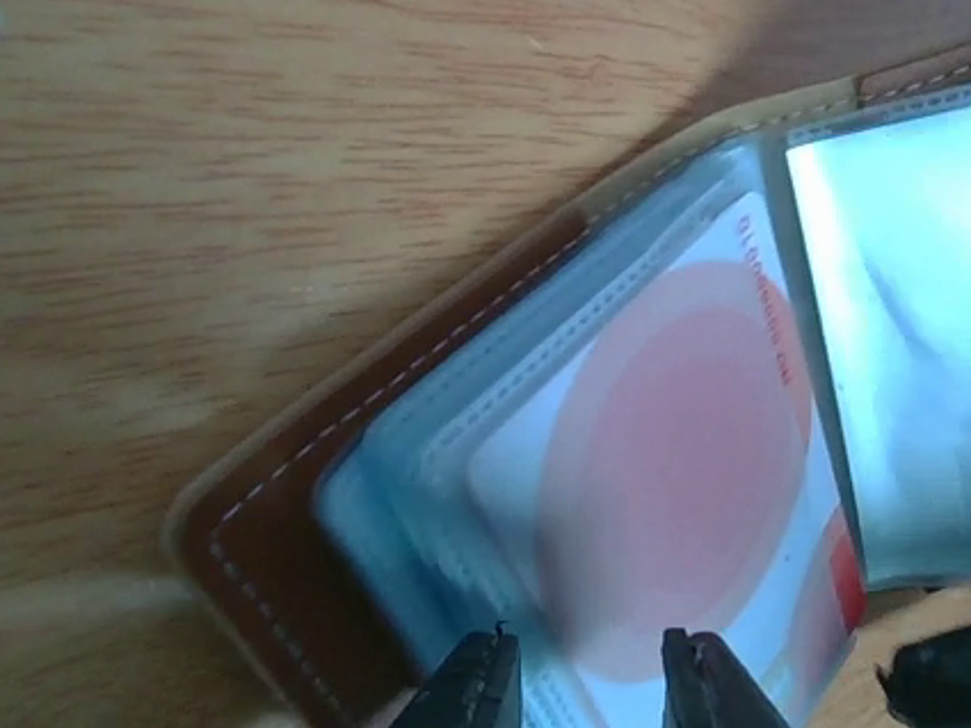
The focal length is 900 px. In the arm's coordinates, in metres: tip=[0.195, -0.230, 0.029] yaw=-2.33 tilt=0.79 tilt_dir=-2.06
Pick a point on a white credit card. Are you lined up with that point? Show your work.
White credit card: at (677, 441)
Where the gripper would land if lowered straight down: (545, 652)
Gap right in the picture ≈ 0.023 m
Gap up in the picture ≈ 0.019 m
Picture right, in the arm's axes = (cos(yaw), sin(yaw)) = (cos(-2.33), sin(-2.33)) = (-0.688, -0.725)
Picture up, in the arm's axes = (-sin(yaw), cos(yaw)) = (0.725, -0.688)
Move = gap right × picture right + gap up × picture up = 0.023 × (-0.688, -0.725) + 0.019 × (0.725, -0.688) = (-0.002, -0.030) m
New position = tip + move = (0.195, -0.230) + (-0.002, -0.030) = (0.193, -0.260) m
Distance to move = √((-0.002)² + (-0.030)²) = 0.030 m
Lined up (within 0.02 m)? 0.030 ≥ 0.02, so no
